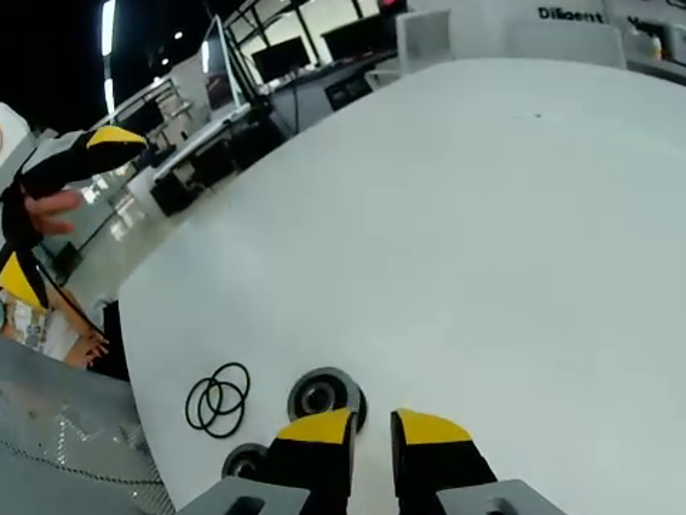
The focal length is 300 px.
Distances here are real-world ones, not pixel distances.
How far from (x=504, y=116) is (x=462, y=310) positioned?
1.146 ft

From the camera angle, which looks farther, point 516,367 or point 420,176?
point 420,176

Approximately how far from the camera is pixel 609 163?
21.2cm

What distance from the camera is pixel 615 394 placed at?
9.4 cm

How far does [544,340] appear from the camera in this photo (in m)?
0.137

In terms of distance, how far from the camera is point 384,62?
5.908 ft

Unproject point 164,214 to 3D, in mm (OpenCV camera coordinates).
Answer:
(-2126, -504, 3109)

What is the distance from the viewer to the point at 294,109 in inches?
77.79

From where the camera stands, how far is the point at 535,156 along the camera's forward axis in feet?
0.869

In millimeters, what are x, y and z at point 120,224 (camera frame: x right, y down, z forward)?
(-3536, -518, 3797)

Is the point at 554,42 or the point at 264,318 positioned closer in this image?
the point at 264,318

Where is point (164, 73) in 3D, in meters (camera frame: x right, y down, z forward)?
(-2.960, -2.927, 3.562)

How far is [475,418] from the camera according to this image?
0.409ft

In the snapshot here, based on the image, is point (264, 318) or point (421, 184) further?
point (421, 184)

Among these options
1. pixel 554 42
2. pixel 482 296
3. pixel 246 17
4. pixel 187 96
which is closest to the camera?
pixel 482 296

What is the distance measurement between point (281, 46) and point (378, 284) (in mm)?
2740

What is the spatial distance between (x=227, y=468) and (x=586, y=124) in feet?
1.699

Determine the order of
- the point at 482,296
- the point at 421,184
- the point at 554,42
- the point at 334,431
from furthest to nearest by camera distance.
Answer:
1. the point at 554,42
2. the point at 421,184
3. the point at 482,296
4. the point at 334,431

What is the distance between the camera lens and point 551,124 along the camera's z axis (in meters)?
0.306

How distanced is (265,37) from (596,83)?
14.410 feet

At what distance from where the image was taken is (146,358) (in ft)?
0.863

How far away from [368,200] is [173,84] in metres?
5.202

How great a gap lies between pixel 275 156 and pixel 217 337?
431mm
